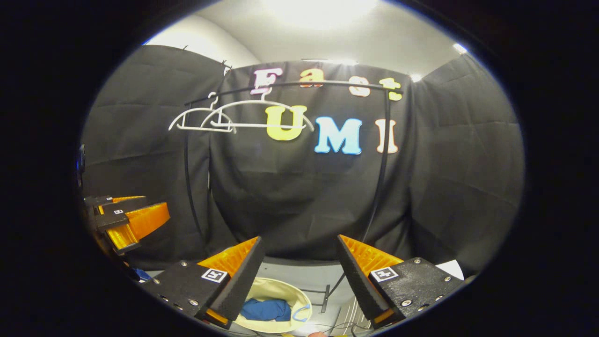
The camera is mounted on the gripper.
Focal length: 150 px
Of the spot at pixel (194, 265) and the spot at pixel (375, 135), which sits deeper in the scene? the spot at pixel (375, 135)
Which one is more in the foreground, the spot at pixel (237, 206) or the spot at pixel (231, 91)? the spot at pixel (231, 91)
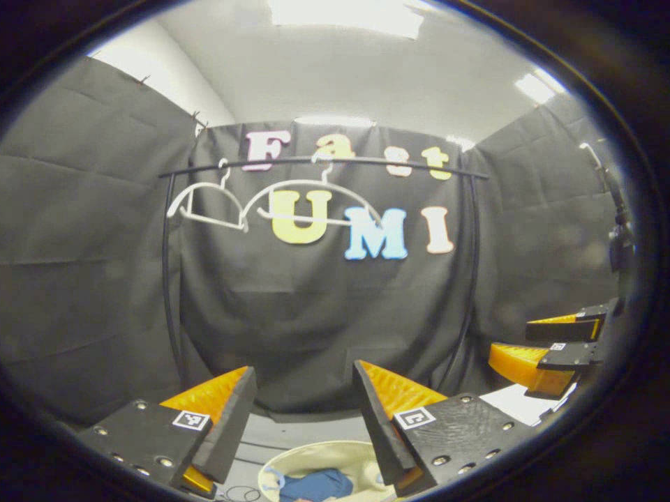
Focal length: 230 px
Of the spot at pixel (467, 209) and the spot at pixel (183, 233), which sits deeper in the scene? the spot at pixel (467, 209)
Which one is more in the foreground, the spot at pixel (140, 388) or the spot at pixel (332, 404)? the spot at pixel (140, 388)
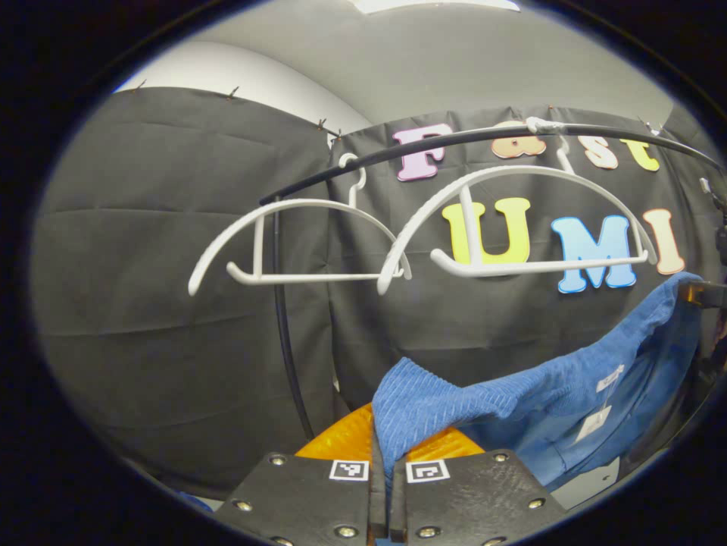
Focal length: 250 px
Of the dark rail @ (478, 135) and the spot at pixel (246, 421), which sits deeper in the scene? the spot at pixel (246, 421)
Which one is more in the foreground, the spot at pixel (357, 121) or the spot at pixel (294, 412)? the spot at pixel (294, 412)
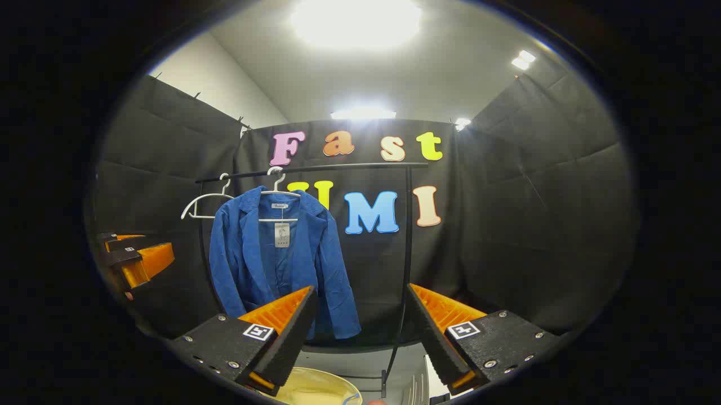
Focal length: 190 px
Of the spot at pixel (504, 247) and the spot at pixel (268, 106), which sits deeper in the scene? the spot at pixel (268, 106)
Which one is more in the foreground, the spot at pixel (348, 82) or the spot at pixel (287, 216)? the spot at pixel (287, 216)
